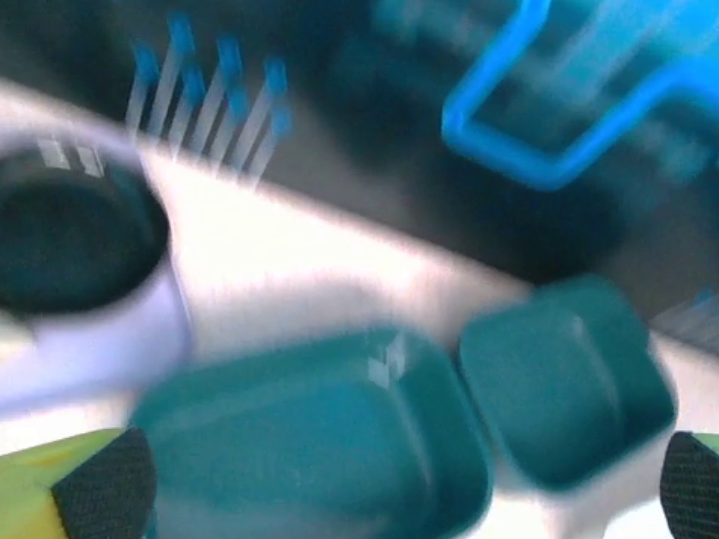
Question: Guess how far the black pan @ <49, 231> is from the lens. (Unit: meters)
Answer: ~0.428 metres

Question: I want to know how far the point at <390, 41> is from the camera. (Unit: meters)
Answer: ~0.411 metres

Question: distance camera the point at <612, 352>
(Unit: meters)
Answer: ~0.615 metres

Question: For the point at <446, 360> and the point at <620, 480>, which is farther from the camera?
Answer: the point at <620, 480>

